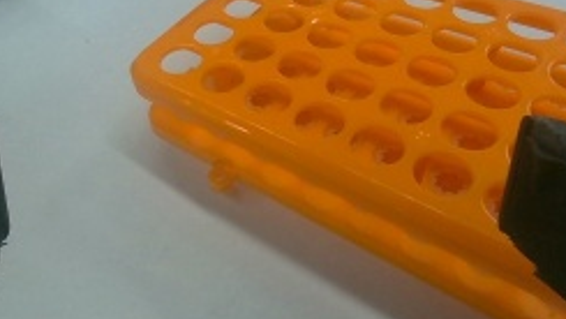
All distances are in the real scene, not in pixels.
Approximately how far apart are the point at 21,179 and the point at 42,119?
41 mm

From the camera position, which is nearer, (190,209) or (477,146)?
(477,146)

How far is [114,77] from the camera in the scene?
0.907ft

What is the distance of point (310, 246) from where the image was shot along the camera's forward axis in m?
0.208

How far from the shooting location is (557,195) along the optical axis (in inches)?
3.15

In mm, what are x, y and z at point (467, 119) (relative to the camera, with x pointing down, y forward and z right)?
(-14, 182, 63)

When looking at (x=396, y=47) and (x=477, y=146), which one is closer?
(x=477, y=146)

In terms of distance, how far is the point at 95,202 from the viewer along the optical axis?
0.729 feet

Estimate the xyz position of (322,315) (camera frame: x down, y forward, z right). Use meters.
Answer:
(0.057, 0.189, 0.014)

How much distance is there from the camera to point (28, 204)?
0.729ft

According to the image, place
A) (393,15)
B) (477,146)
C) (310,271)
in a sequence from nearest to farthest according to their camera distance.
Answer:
(477,146), (310,271), (393,15)

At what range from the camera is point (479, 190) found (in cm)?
16.3

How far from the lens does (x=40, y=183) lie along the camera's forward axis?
0.752 ft

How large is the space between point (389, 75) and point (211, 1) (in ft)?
0.306

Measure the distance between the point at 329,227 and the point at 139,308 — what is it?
0.260 ft

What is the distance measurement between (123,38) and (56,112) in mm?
68

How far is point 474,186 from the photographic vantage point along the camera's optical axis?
0.164 m

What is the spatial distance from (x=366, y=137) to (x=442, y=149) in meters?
0.025

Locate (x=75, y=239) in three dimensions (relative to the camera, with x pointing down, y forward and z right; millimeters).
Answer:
(35, 210, -90)

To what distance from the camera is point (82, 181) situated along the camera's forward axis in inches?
9.06

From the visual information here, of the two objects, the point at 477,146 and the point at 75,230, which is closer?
the point at 477,146

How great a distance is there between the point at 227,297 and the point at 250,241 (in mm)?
26

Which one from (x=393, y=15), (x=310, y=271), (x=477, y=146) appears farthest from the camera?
(x=393, y=15)
